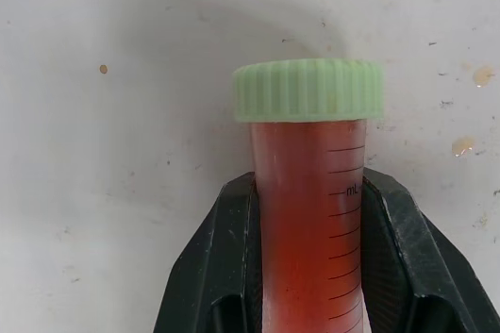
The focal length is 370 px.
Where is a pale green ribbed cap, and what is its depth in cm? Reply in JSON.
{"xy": [311, 89], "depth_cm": 7.2}
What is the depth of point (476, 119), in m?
0.099
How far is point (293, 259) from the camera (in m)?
0.081
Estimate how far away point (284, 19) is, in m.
0.095
